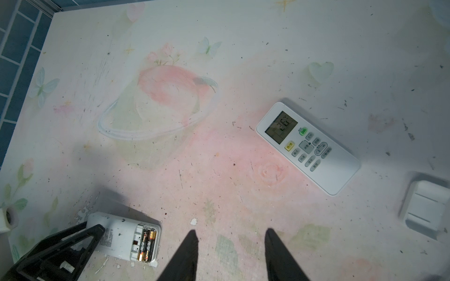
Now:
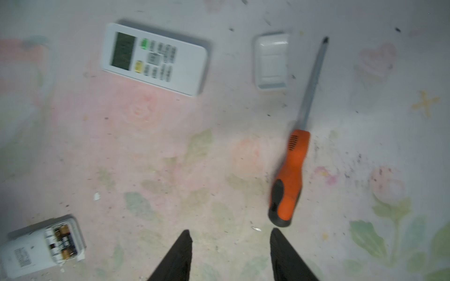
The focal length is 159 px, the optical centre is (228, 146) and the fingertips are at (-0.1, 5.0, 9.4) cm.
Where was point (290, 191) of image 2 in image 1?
out of view
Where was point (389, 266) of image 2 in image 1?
out of view
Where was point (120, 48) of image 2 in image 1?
[279, 123]
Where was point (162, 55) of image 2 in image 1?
[316, 148]
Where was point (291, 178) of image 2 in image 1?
out of view
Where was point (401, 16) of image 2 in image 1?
out of view
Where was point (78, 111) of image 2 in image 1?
[214, 146]
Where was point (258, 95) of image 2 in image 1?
[396, 226]
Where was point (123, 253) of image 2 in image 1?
out of view
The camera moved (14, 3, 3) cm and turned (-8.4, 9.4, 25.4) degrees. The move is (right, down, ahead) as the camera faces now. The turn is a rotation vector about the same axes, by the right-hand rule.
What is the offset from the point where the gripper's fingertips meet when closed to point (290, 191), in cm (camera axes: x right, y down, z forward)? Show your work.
In image 1: out of view, so can't triangulate
Estimated depth ≈ 16.5 cm
Right of the camera ≈ 6.4 cm
Down from the camera ≈ 4.3 cm
Offset = (right, down, depth) - fingertips = (6.4, 4.3, 16.5) - (-0.1, 5.0, 9.4) = (6.5, -0.7, 7.1) cm
Is that point where the fingertips would close? no
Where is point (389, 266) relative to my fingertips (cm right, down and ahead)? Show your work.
In image 1: out of view, so can't triangulate
Estimated depth ≈ 18.5 cm
Right of the camera ≈ 18.9 cm
Down from the camera ≈ 13.1 cm
Offset = (right, down, depth) - fingertips = (18.9, 13.1, 18.5) - (-0.1, 5.0, 9.4) = (19.0, 8.1, 9.1) cm
Is that point where the fingertips would close? no
